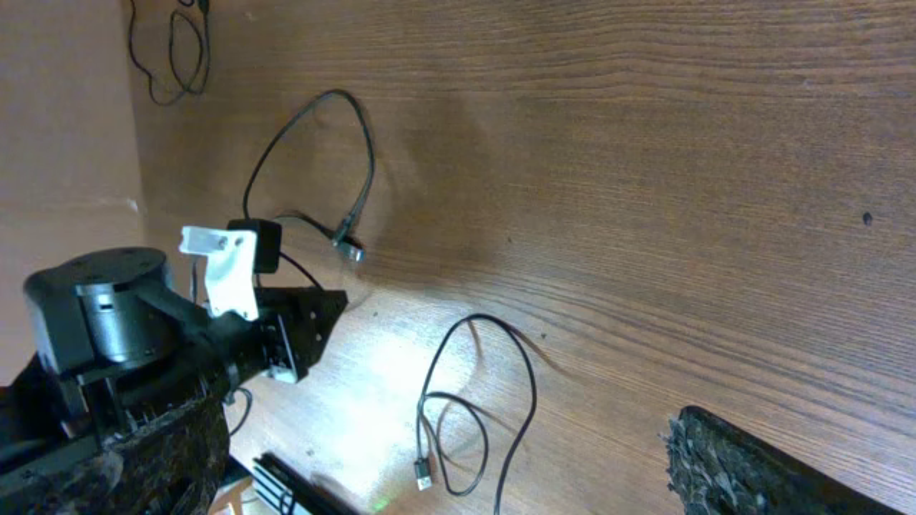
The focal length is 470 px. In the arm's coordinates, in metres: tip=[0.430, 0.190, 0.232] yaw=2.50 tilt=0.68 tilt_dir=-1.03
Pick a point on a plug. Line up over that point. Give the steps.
Plug: pixel (421, 465)
Spot straight below the gripper: (692, 258)
Error right in the picture ≈ -0.221 m
Error up in the picture ≈ -0.235 m
Picture right, in the arm's axes = (cos(yaw), sin(yaw)) = (cos(2.50), sin(2.50)) = (-0.801, 0.598)
Picture up, in the arm's axes = (-sin(yaw), cos(yaw)) = (-0.598, -0.801)
Move = error right * picture right + error up * picture up = -0.221 * (-0.801, 0.598) + (-0.235) * (-0.598, -0.801) = (0.318, 0.056) m
New position = tip + move = (0.430, 0.190) + (0.318, 0.056) = (0.748, 0.246) m
Length of the move = sqrt(0.318^2 + 0.056^2) = 0.323 m
Lined up before the move (within 0.02 m)? 0.323 >= 0.02, so no
